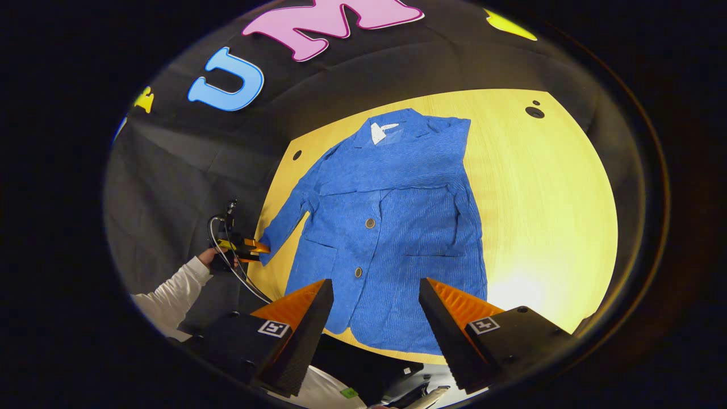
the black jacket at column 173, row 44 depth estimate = no black jacket visible
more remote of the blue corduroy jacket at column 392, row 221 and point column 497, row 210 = the blue corduroy jacket at column 392, row 221
